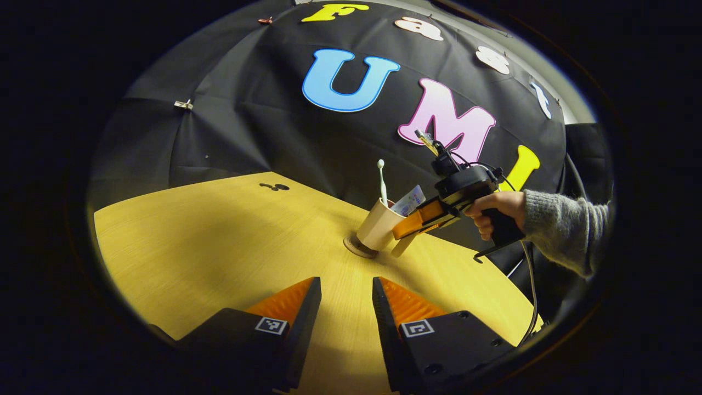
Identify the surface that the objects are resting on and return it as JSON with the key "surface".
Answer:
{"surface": "wooden tabletop"}
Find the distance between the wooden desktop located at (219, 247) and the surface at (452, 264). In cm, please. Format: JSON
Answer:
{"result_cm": 64.8}
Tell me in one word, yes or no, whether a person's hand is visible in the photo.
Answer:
Yes
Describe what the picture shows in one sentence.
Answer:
A fisheye view shows a hand holding a gripper device near a cup with a toothbrush in it on a wooden table, with colorful letters on a black backdrop and another gripper's jaws in the foreground.
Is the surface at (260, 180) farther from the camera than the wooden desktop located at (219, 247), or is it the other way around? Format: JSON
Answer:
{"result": "surface at (260, 180)"}
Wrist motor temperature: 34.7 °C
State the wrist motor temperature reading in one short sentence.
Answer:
The wrist motor temperature is 34.7 °C.
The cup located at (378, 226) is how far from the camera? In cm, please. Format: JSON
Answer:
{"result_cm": 36.3}
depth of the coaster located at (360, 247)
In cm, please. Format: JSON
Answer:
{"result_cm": 39.0}
